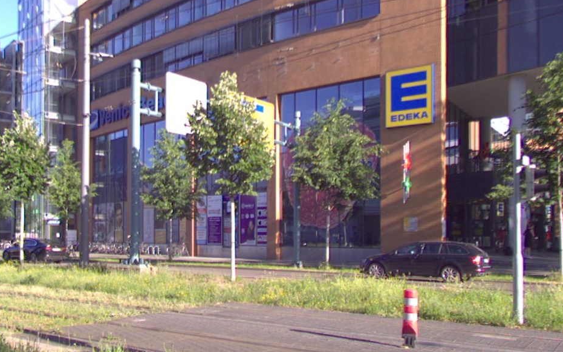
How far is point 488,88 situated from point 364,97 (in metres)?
7.12

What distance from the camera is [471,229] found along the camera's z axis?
3814 cm

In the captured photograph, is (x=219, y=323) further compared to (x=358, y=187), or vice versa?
(x=358, y=187)

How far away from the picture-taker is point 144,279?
19.4 metres

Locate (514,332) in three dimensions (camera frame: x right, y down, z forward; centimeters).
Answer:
(391, 262, 1110)

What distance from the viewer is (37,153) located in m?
23.8

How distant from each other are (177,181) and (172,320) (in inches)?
947

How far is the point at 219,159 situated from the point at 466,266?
10.3 meters

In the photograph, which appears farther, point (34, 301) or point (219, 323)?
point (34, 301)

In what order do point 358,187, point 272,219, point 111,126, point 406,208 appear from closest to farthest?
1. point 358,187
2. point 406,208
3. point 272,219
4. point 111,126

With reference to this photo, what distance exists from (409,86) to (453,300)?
21822 mm

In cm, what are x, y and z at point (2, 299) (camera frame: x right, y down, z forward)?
(-723, 310, 1457)

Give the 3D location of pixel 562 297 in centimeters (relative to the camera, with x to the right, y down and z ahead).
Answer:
(589, 256, 1414)

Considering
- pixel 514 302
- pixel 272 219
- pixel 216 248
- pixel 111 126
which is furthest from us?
pixel 111 126

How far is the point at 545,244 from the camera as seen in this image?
134 feet

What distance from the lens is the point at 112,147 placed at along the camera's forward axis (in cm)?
5647

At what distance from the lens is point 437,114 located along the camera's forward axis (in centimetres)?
3411

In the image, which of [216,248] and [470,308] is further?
[216,248]

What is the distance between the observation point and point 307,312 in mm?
13008

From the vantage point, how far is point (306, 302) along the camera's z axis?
14314 millimetres

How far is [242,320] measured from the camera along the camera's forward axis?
11.5 m

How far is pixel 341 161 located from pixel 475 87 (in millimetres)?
12439

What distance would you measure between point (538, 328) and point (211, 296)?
24.2 feet
